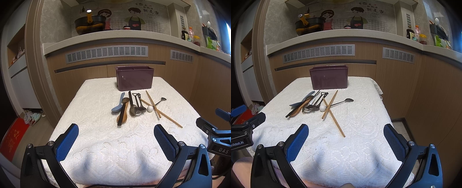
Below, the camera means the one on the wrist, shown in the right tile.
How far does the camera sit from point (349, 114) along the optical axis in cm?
27.6

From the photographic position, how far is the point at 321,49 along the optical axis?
52.3 centimetres

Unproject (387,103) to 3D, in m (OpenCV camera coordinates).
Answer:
(0.357, 0.043, 0.707)

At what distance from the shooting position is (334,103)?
331mm

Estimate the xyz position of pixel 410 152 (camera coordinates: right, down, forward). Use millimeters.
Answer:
(54, 45, 48)

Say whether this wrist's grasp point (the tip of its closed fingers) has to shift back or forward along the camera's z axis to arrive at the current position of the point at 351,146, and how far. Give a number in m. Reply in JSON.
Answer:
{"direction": "forward", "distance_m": 0.050}

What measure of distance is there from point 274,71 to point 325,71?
0.63 m

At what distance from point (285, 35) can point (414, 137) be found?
1757 mm

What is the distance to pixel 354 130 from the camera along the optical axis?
0.22 m

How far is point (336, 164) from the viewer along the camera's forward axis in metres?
0.14

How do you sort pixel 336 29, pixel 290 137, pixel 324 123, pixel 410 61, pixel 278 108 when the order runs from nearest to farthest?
1. pixel 290 137
2. pixel 324 123
3. pixel 278 108
4. pixel 336 29
5. pixel 410 61

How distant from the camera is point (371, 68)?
0.57 metres

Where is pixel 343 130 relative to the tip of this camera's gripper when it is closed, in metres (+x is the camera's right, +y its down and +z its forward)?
(-0.008, 0.048, 0.090)

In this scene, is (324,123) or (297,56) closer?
(324,123)

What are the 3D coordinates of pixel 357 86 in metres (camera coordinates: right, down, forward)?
(0.058, -0.062, 0.460)

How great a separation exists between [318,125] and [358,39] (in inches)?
21.26

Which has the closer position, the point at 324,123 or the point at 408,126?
the point at 324,123

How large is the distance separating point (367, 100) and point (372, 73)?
32.4cm

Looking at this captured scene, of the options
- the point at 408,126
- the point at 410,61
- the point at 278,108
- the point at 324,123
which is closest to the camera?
the point at 324,123

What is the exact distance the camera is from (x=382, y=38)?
0.44m

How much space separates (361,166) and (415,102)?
777 millimetres

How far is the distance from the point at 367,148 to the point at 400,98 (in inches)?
26.20

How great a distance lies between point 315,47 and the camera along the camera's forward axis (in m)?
0.52

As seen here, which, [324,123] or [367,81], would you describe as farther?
[367,81]

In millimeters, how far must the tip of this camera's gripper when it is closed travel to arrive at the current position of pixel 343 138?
93

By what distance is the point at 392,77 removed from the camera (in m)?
0.59

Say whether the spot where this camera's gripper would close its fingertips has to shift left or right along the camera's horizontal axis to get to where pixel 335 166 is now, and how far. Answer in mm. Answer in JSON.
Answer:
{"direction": "left", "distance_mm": 21}
